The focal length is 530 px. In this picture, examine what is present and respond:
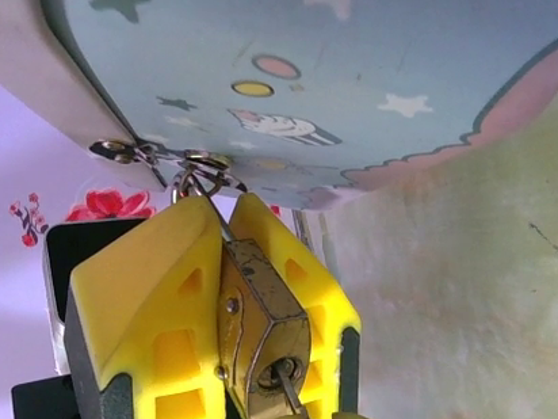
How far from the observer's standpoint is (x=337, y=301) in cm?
11.7

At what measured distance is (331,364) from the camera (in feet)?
0.389

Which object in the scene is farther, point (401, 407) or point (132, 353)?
point (401, 407)

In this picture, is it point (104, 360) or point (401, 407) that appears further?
point (401, 407)

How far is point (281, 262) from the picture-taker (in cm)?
10.7

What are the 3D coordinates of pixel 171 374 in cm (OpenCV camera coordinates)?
(-2.1, 3.2, 10.2)

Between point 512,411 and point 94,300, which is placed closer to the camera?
point 94,300

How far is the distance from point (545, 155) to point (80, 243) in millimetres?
154

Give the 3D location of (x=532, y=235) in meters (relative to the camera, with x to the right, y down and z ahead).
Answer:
(0.070, 0.007, 0.140)

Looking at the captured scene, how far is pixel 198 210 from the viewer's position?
0.108 metres

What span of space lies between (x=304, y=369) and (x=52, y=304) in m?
0.118

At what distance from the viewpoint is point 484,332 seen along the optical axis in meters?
0.177

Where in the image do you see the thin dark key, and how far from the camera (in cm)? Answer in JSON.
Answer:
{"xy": [290, 388], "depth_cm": 9.7}

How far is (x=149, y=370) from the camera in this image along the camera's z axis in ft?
0.328

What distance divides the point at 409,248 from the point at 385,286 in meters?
0.053

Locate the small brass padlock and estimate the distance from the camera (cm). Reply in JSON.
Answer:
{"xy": [259, 332], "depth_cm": 9.1}

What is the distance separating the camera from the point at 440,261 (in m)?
0.205

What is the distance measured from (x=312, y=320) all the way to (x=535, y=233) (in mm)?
68

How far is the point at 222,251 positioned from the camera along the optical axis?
0.345 ft
